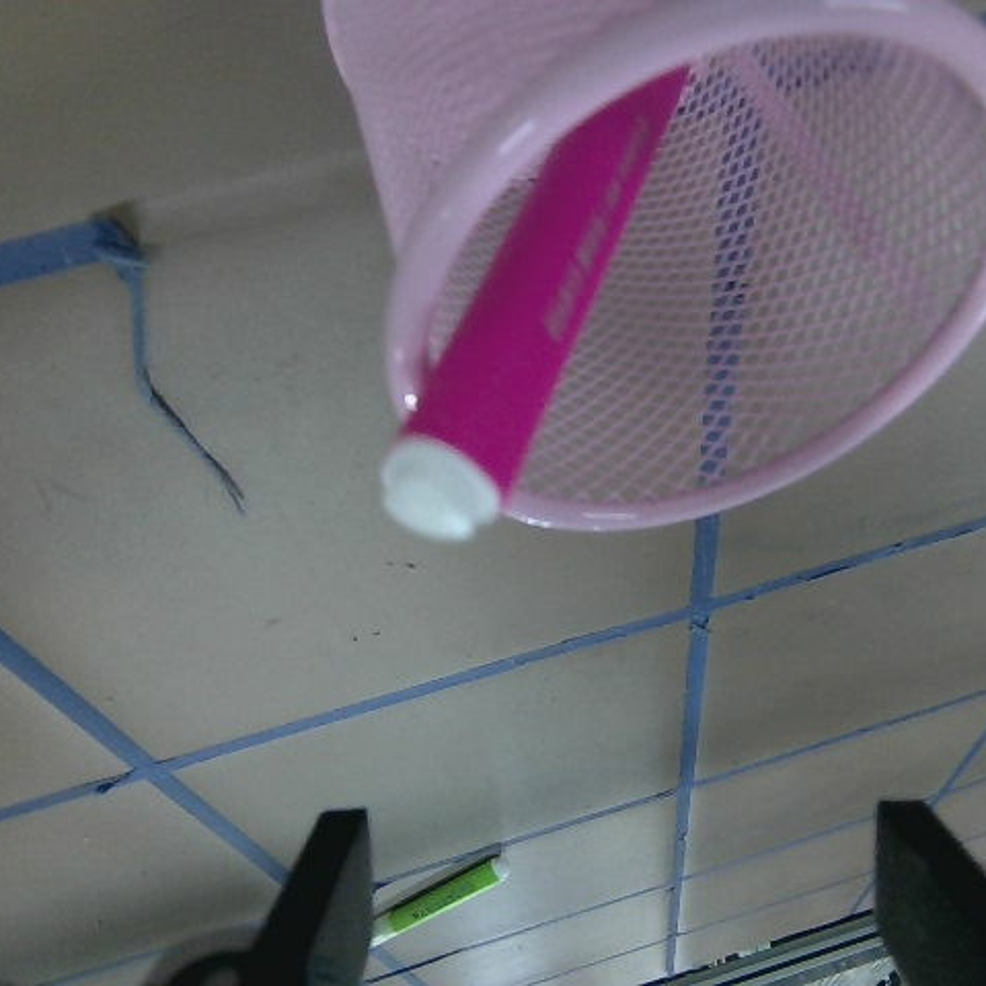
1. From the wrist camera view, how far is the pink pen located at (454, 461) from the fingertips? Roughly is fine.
approx. 0.08 m
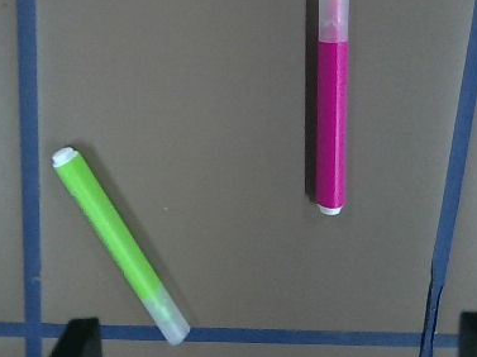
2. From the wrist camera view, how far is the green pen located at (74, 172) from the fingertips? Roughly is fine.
approx. 0.20 m
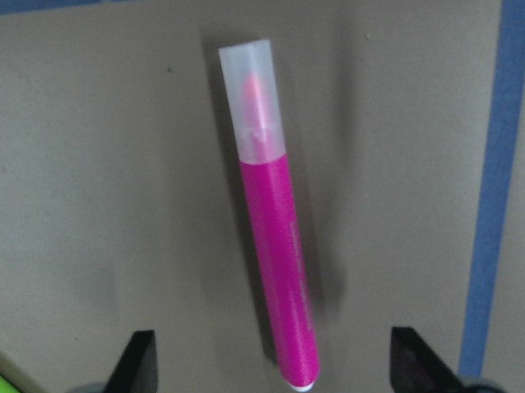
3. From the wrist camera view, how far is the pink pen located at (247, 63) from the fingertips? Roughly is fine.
approx. 0.10 m
